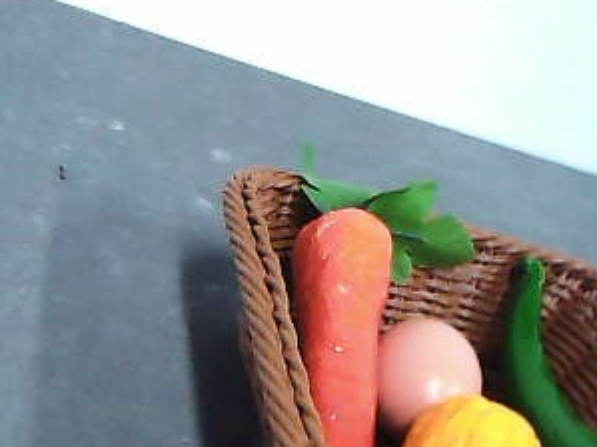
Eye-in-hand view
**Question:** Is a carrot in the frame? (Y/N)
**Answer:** Y

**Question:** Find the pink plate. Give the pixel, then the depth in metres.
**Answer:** Not visible

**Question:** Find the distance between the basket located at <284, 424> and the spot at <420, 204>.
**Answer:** 0.182m

